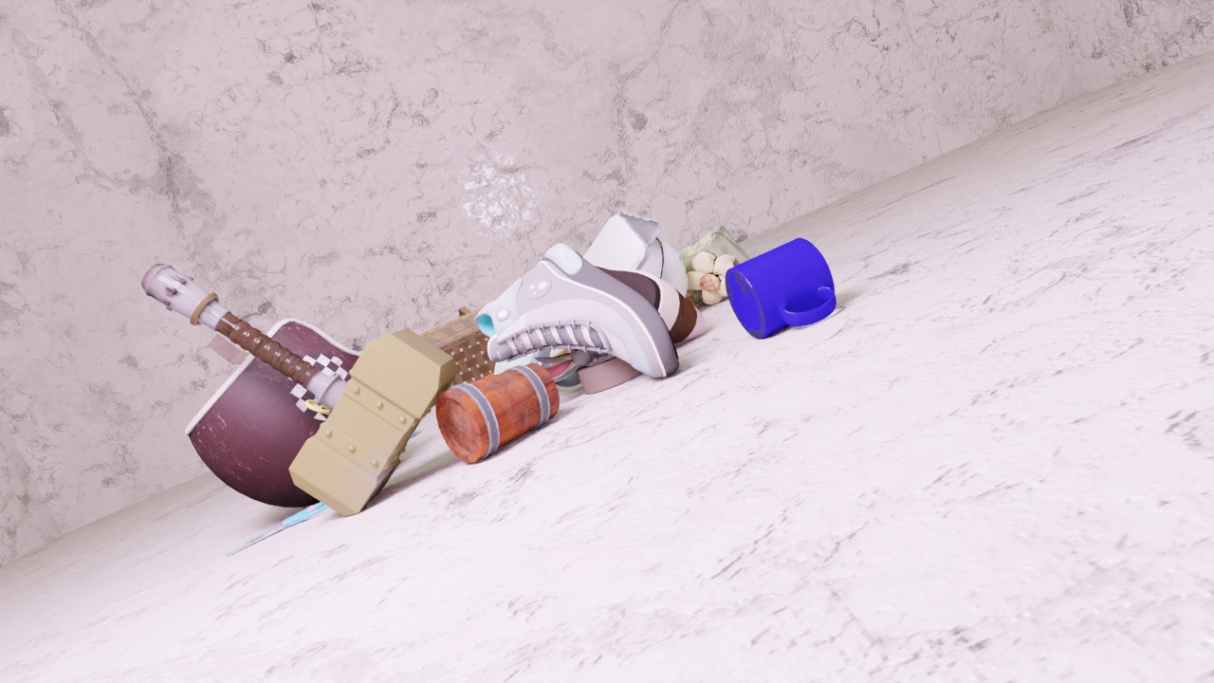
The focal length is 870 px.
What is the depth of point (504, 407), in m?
0.90
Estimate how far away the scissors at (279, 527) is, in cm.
101.2
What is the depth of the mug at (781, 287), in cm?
89.2
